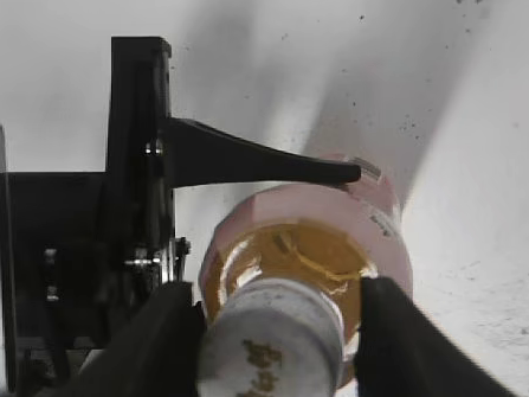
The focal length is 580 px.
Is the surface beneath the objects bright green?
No, the surface is a pale whitish grey rather than bright green.
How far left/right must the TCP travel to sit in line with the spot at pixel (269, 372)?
left by 2 mm
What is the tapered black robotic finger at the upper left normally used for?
It is normally used for gripping and holding objects.
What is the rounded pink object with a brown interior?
It appears to be a cup or mug.
